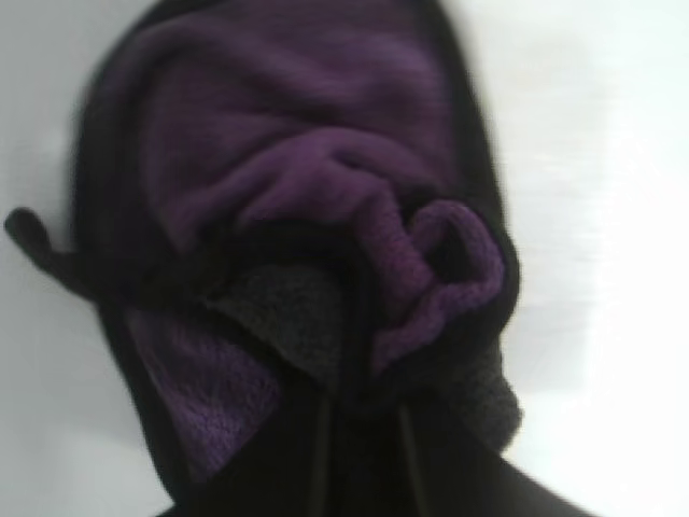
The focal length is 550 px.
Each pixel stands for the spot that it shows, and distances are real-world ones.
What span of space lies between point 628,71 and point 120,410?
13.6cm

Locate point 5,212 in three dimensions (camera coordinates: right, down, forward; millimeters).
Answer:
(-77, -8, 126)

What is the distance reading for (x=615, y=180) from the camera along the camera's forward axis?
0.12 m

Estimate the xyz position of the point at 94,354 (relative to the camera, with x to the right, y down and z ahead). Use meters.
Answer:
(-0.059, 0.025, 0.130)

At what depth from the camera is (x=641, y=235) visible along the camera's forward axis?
121 mm

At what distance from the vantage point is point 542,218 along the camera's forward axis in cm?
12.1

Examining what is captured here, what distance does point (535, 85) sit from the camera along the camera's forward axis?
0.386 ft

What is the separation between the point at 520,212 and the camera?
0.398 feet

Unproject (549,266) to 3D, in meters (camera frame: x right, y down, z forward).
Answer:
(0.044, 0.004, 0.122)

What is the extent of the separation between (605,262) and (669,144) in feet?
0.09

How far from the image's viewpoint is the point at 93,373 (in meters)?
0.13

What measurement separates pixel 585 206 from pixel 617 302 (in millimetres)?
23

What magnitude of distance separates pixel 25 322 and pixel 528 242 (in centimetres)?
11.6

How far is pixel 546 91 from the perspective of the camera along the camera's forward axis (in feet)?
0.39

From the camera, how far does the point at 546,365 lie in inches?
4.97

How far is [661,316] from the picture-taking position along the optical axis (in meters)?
0.12

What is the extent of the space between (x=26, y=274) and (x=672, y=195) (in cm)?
14.5

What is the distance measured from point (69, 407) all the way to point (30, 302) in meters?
0.03
